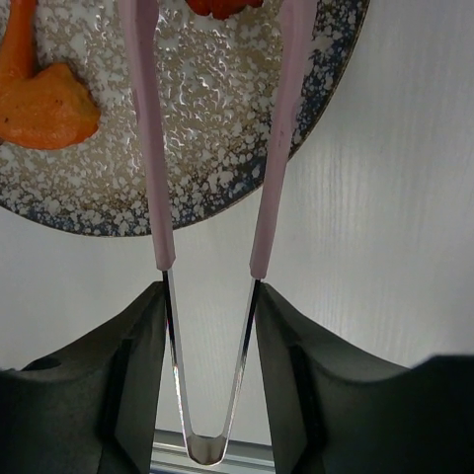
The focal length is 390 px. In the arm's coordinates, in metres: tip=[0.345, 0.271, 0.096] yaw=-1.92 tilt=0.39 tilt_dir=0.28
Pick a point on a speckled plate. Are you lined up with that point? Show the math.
Speckled plate: at (218, 66)
Going straight down, the gripper lands at: (247, 197)
Offset right in the image ≈ -0.015 m
Offset up in the image ≈ 0.069 m
Image right, in the arm's axes = (cos(yaw), sin(yaw)) = (cos(-1.92), sin(-1.92)) = (-0.342, -0.940)
Image up, in the arm's axes = (-sin(yaw), cos(yaw)) = (0.940, -0.342)
Move = offset right × image right + offset up × image up = -0.015 × (-0.342, -0.940) + 0.069 × (0.940, -0.342) = (0.070, -0.009) m
New position = tip + move = (0.345, 0.271) + (0.070, -0.009) = (0.415, 0.262) m
Distance to move = √(0.070² + (-0.009)²) = 0.071 m
Lined up (within 0.02 m)? 0.071 ≥ 0.02, so no
